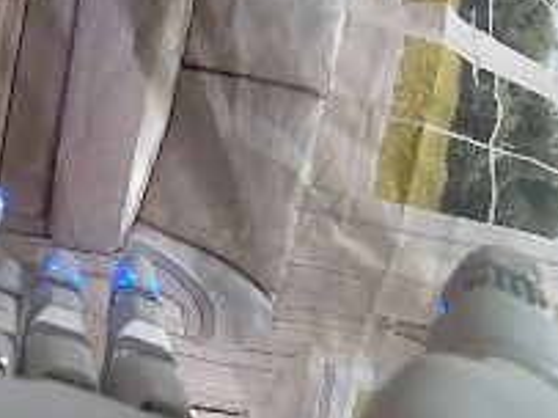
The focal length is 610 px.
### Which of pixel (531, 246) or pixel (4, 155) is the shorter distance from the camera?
Pixel (4, 155)

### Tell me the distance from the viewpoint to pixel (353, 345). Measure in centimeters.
68.5 cm

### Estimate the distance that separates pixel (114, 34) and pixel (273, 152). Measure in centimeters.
19.2 cm

